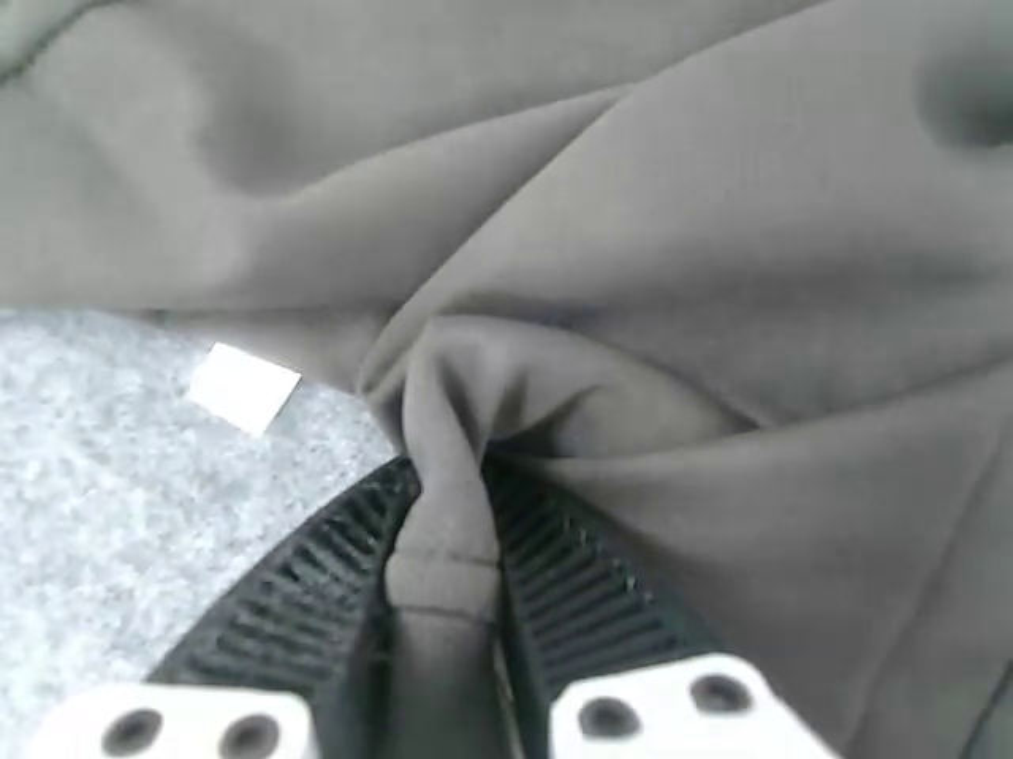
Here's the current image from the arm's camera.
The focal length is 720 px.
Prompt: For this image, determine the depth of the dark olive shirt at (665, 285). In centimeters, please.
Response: 11.9 centimeters.

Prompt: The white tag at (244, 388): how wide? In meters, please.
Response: 0.015 meters.

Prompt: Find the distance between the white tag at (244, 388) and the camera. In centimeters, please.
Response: 12.3 centimeters.

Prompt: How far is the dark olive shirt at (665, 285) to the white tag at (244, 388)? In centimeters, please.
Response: 7.3 centimeters.

